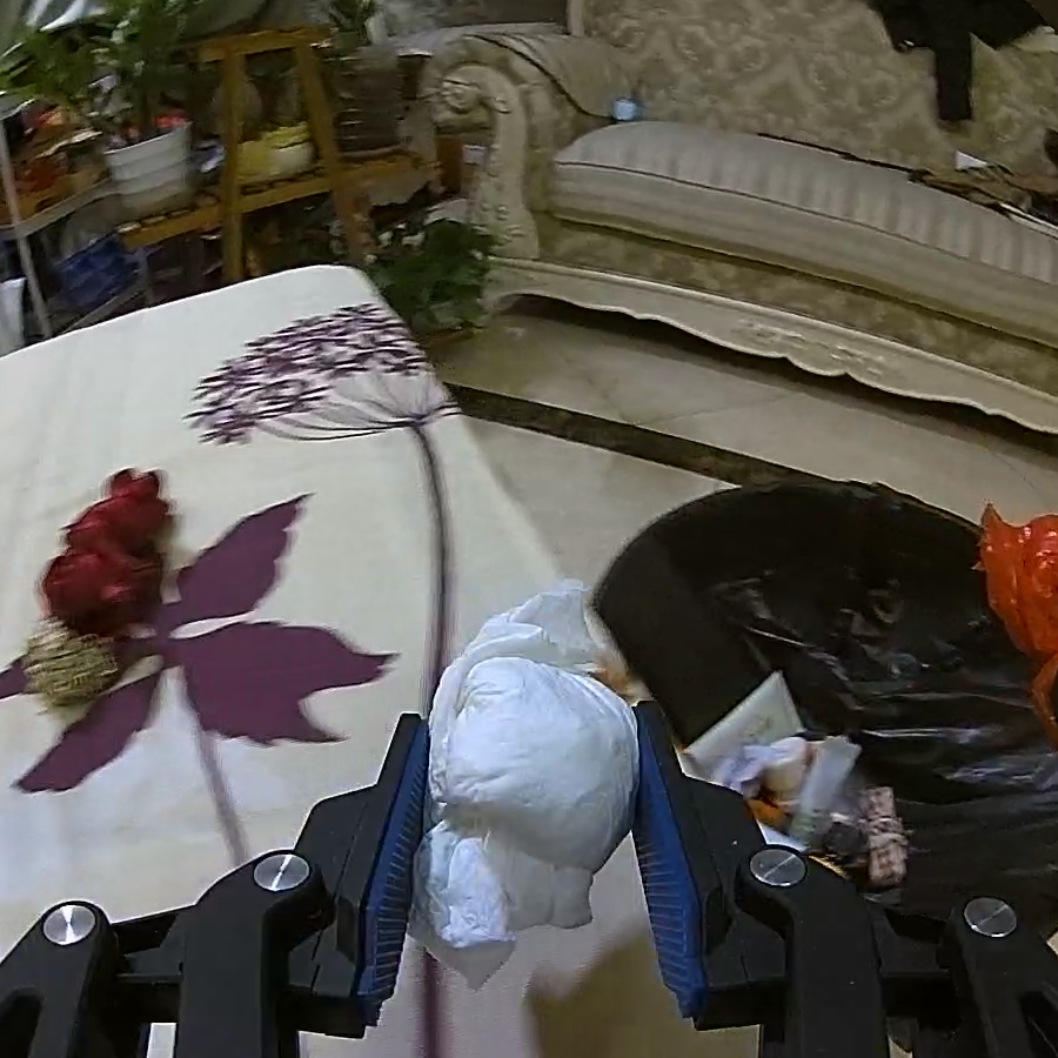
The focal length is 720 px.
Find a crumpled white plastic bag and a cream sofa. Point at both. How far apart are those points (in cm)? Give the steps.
Crumpled white plastic bag: pixel (530, 767), depth ~ 9.0 cm
Cream sofa: pixel (848, 214), depth ~ 119.6 cm
Gap across the image ~ 93.6 cm
Depth gap = 119.6 - 9.0 = 110.6 cm
Straight-line distance = sqrt(gap across the image**2 + depth gap**2) = sqrt(93.6**2 + 110.6**2) = 144.9 cm
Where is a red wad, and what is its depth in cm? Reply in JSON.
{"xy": [107, 555], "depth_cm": 18.8}
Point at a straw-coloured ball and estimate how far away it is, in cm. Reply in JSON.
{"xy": [72, 667], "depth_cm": 17.4}
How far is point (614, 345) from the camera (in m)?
1.62
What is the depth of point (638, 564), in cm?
33.9
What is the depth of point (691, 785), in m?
0.09
